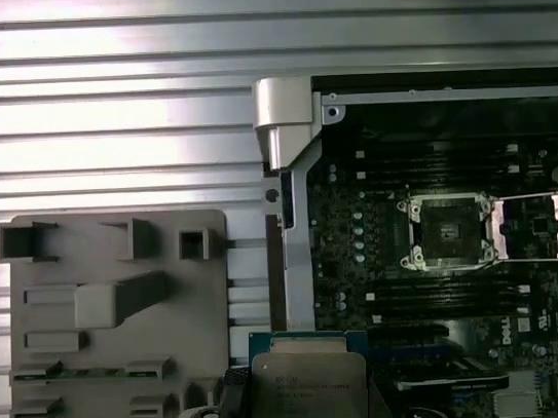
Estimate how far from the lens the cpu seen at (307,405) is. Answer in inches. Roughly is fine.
Its depth is about 6 inches.
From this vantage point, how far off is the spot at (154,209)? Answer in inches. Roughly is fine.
It's about 17 inches away.
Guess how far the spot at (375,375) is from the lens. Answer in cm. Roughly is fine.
Looks like 14 centimetres.
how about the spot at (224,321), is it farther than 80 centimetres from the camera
no
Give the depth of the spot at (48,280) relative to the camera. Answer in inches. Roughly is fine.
I'd say 16 inches.
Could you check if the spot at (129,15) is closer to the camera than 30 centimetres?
no
